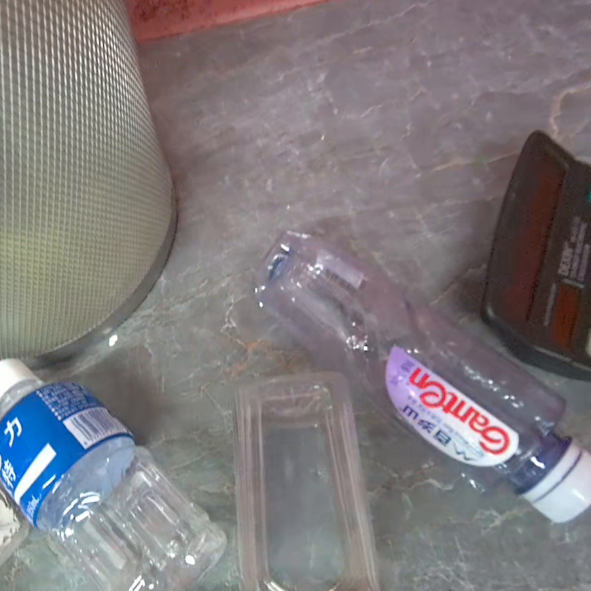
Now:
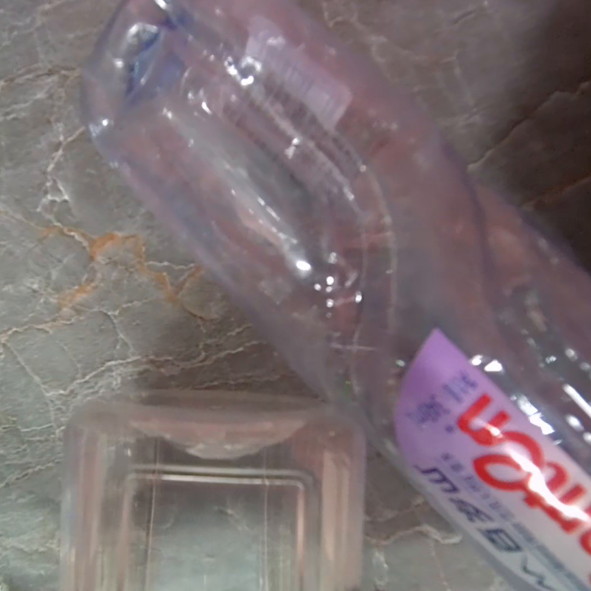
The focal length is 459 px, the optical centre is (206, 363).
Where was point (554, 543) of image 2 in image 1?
[460, 429]
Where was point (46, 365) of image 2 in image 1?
[223, 399]
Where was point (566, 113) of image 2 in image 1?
[476, 277]
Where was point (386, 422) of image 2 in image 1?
[384, 390]
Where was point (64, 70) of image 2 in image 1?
[233, 274]
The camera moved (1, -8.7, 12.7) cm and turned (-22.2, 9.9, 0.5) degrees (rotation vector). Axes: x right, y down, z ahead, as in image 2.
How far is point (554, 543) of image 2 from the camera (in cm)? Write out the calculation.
Match in image 1: (460, 429)
Lens distortion: small, but non-square pixels can throw off triangulation
Estimated depth ≈ 8.6 cm
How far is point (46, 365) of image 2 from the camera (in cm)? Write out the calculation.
Match in image 1: (223, 399)
Lens distortion: small
Without the rotation = (223, 399) rotated by (22.2, -9.9, -0.5) degrees = (141, 216)
Shift in y = 216 - 365 = -149 px
Pixels from centre = 216 - 363 = -147 px
Depth = (focal length * move down - pixels from centre * move ahead) / shift = (459 * (-8.7) - (-147) * 12.7) / (-149) = (-3993.3 - (-1866.9)) / (-149) = -2126.4 / (-149) = 14.3 cm
